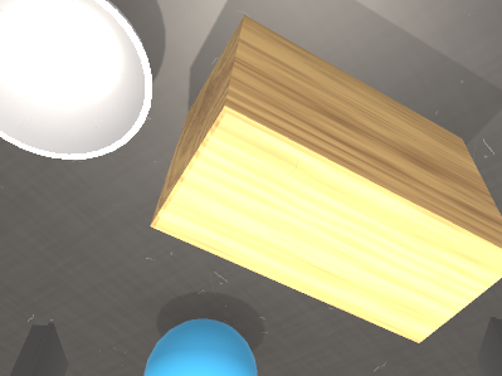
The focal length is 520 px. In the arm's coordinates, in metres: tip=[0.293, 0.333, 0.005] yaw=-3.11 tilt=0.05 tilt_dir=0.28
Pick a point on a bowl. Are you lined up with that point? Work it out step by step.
Bowl: at (47, 63)
Going straight down, the gripper lands at: (277, 166)
Offset right in the image ≈ -0.112 m
Offset up in the image ≈ 0.001 m
Image right, in the arm's axes = (cos(yaw), sin(yaw)) = (cos(-3.11), sin(-3.11)) = (-1.000, -0.032)
Image up, in the arm's axes = (-sin(yaw), cos(yaw)) = (0.032, -1.000)
Move = offset right × image right + offset up × image up = -0.112 × (-1.000, -0.032) + 0.001 × (0.032, -1.000) = (0.112, 0.003) m
New position = tip + move = (0.293, 0.333) + (0.112, 0.003) = (0.405, 0.336) m
Length of the move = √(0.112² + 0.003²) = 0.112 m
Lined up (within 0.02 m)? 0.112 ≥ 0.02, so no
